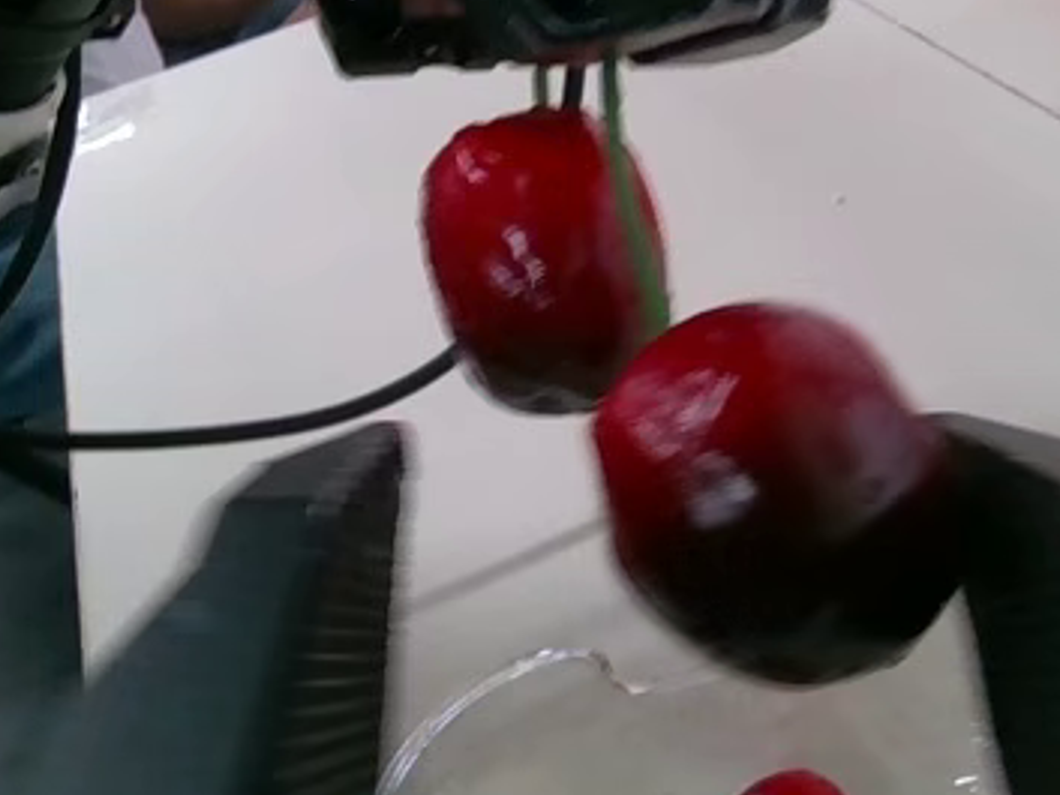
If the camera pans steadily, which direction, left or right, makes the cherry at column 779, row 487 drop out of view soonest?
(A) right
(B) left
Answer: (B) left
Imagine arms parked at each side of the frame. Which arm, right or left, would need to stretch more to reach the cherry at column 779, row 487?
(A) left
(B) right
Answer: (A) left
